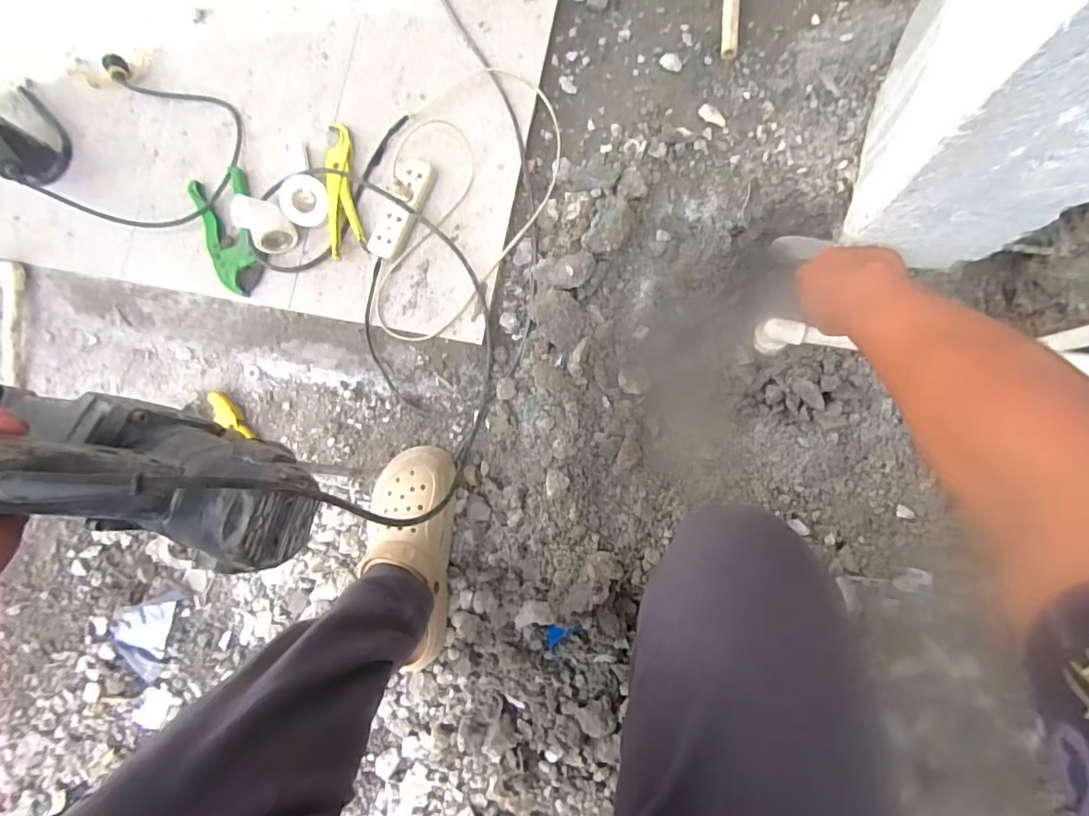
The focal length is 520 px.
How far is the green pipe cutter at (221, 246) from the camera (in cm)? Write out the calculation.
Edge pixels: (201, 183), (238, 295)
Actual size parallel to the image plane ≈ 17.8 cm
Size in the image = √((238 - 201)² + (295 - 183)²) = 118 px
Distance from the camera = focal length × actual size / size in the image = 520 × 17.8 / 118 = 78.4 cm
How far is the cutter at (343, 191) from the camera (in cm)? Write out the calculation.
Edge pixels: (342, 124), (359, 245)
Actual size parallel to the image plane ≈ 17.7 cm
Size in the image = √((359 - 342)² + (245 - 124)²) = 122 px
Distance from the camera = focal length × actual size / size in the image = 520 × 17.7 / 122 = 75.4 cm
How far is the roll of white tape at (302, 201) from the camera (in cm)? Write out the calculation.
Edge pixels: (302, 174), (302, 227)
Actual size parallel to the image plane ≈ 7.8 cm
Size in the image = 227 - 174 = 53 px
Distance from the camera = focal length × actual size / size in the image = 520 × 7.8 / 53 = 76.5 cm
